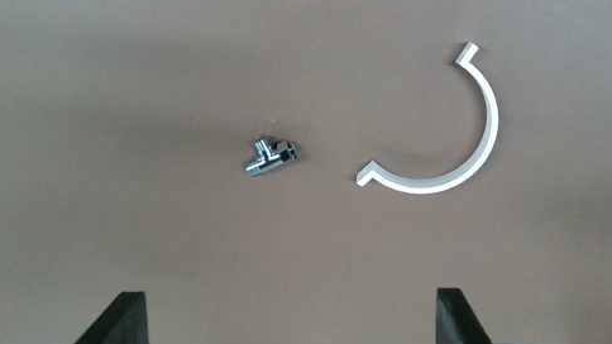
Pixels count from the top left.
<question>how far is the white curved strip at (373,172) away from the gripper tips
In mm, please. A rough figure will do. Leave out the unit.</question>
<answer>382</answer>
